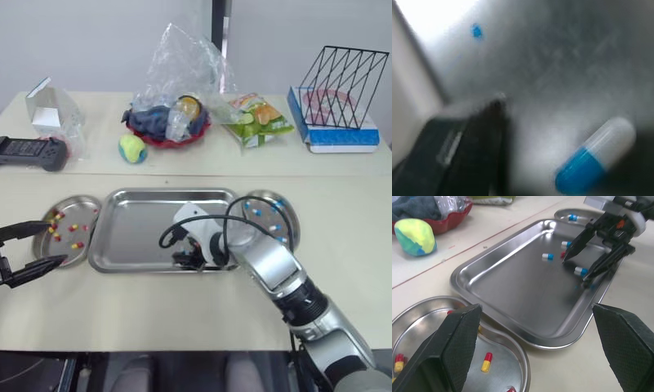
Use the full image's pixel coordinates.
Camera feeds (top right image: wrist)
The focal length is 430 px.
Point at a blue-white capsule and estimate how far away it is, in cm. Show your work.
Position in the image: (595, 156)
Opposite edges: (561, 192), (630, 122)
Apparent span = sqrt((630 - 561)^2 + (192 - 122)^2) = 98 px
Real span: about 2.3 cm
Depth = focal length * real span / apparent span = 430 * 2.3 / 98 = 10.1 cm
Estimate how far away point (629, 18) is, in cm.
11.2
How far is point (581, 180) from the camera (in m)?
0.098
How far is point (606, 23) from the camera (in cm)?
11.2
